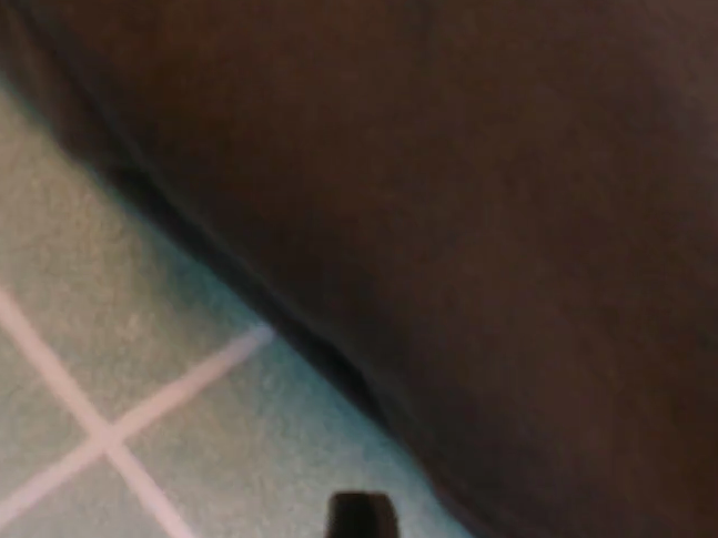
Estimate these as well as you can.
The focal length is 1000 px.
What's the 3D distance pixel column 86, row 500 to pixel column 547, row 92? Just about 0.082 m.
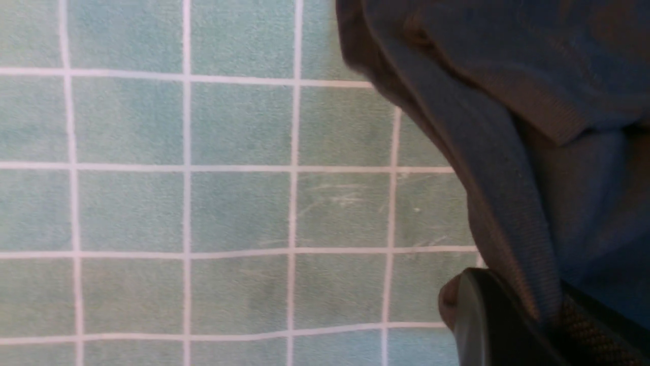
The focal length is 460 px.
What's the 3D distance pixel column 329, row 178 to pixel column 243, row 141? Just about 0.043 m.
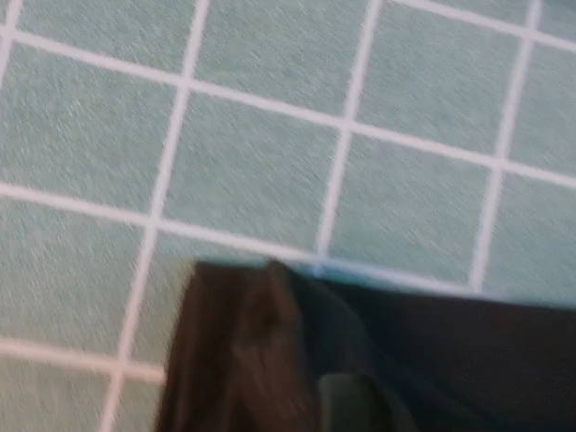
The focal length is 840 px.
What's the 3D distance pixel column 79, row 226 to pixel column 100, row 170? Just about 0.016 m.
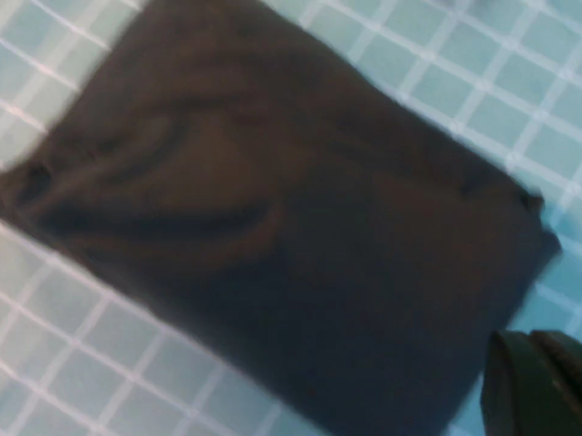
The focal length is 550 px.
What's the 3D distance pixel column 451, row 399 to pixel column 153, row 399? Just about 0.198 m.
